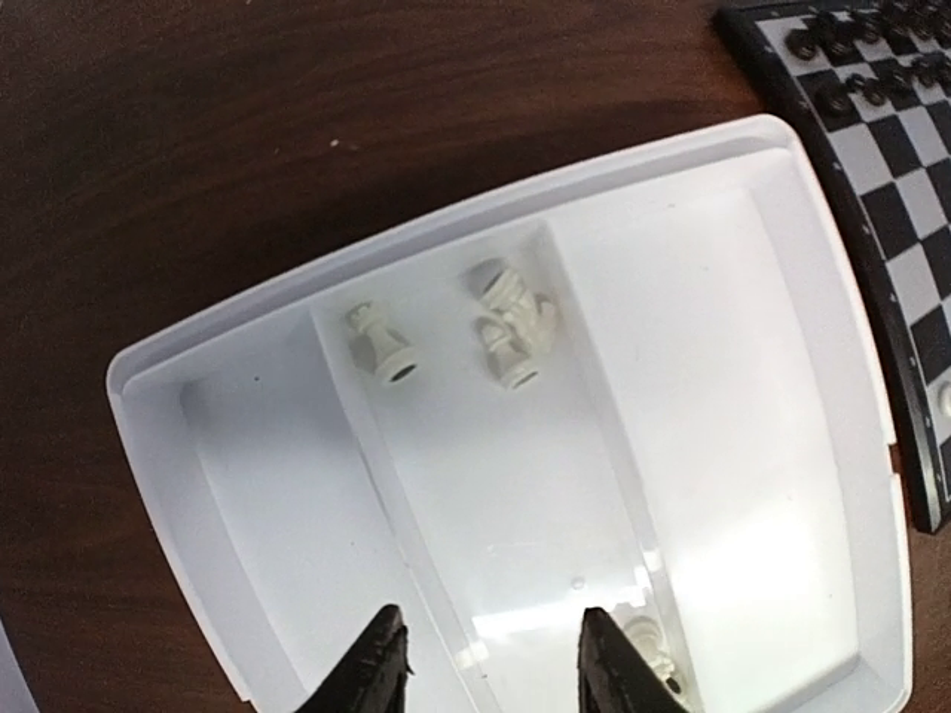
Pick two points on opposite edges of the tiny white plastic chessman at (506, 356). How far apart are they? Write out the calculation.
Physical size ~ 2.6 cm
Edge pixels: (481, 323), (525, 382)
Apparent size = sqrt((525 - 481)**2 + (382 - 323)**2) = 74 px
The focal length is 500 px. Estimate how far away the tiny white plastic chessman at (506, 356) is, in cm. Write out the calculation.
Depth = focal length * physical size / apparent size = 500 * 2.6 / 74 = 17.6 cm
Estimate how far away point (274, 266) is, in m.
0.187
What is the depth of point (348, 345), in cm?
18.2
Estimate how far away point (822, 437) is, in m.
0.187
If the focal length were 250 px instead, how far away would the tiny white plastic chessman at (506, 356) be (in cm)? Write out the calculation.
Depth = focal length * physical size / apparent size = 250 * 2.6 / 74 = 8.8 cm
